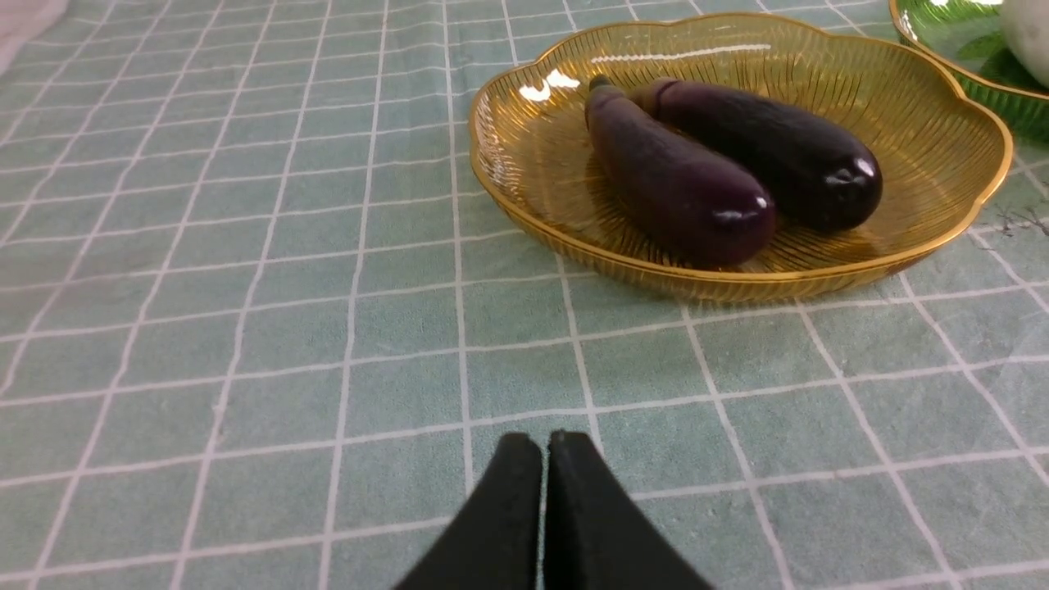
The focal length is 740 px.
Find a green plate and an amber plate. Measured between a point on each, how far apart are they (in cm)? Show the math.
Green plate: at (948, 27), depth ≈ 46.8 cm
Amber plate: at (861, 80), depth ≈ 41.5 cm
Offset in the image plane ≈ 9.3 cm
Depth offset = 46.8 - 41.5 = 5.3 cm
Straight-line distance = sqrt(offset in the image plane^2 + depth offset^2) = sqrt(9.3^2 + 5.3^2) = 10.7 cm
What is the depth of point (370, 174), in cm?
41.7
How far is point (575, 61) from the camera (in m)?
0.433
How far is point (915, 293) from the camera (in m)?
0.316
